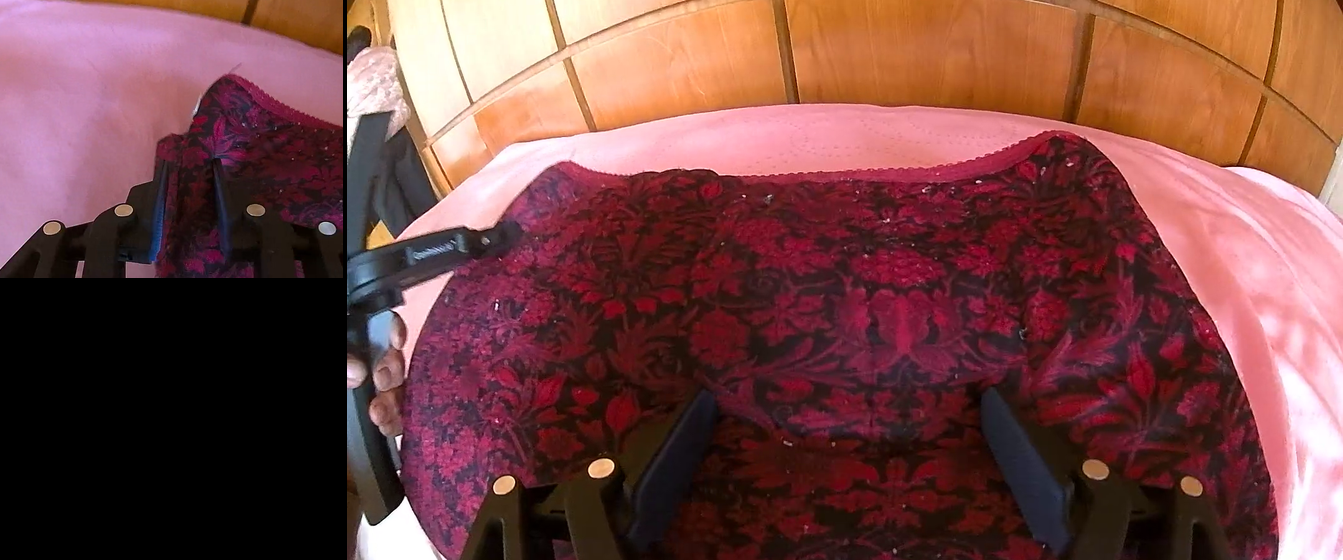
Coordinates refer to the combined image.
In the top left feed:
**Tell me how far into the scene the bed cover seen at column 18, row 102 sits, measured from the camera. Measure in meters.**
0.203 meters

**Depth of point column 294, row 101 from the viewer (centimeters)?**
24.8 centimeters

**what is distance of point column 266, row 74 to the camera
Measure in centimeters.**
27.0 centimeters

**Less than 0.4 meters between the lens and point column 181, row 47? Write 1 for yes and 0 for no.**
1

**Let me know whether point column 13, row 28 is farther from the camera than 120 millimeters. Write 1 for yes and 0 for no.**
1

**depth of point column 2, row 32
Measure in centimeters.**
27.2 centimeters

